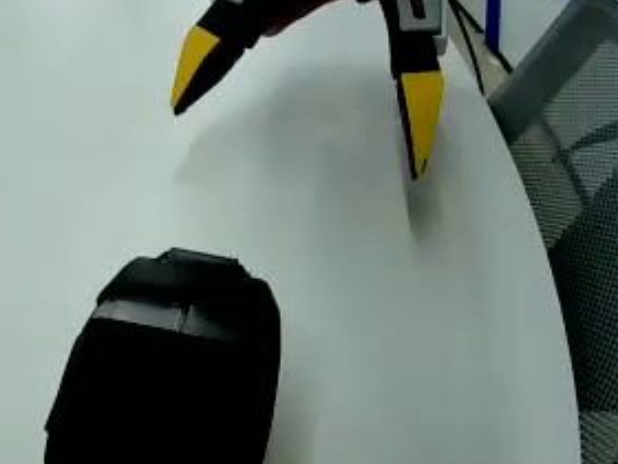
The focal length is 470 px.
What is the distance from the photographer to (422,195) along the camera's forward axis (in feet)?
0.900

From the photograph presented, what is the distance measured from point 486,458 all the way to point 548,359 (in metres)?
0.070

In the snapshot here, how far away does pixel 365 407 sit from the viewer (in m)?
0.173

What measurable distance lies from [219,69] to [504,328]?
197 millimetres

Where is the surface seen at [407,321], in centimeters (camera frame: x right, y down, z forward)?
(4.6, 3.9, 20.7)

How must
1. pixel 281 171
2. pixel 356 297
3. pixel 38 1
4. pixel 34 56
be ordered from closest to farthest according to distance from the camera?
pixel 356 297 < pixel 281 171 < pixel 34 56 < pixel 38 1

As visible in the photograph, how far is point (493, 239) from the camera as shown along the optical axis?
262 millimetres

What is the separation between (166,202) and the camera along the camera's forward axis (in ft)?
0.743

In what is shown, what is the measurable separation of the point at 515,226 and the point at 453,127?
4.00 inches

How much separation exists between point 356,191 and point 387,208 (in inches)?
0.79

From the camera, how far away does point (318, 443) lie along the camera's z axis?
159mm

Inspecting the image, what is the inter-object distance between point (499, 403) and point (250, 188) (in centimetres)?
16.3

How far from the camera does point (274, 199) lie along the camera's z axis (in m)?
0.243

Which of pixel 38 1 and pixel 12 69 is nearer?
pixel 12 69

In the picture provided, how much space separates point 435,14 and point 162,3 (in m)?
0.329

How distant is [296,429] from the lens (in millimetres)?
161

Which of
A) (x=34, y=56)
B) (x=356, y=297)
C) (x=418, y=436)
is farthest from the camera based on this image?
(x=34, y=56)

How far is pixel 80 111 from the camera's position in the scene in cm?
27.0

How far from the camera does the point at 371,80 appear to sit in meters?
0.371

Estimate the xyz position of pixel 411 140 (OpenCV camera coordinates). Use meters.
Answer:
(0.052, -0.044, 0.223)

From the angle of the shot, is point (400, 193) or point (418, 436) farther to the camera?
point (400, 193)

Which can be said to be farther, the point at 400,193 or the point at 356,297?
the point at 400,193

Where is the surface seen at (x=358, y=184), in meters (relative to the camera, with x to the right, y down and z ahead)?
(0.029, -0.027, 0.268)
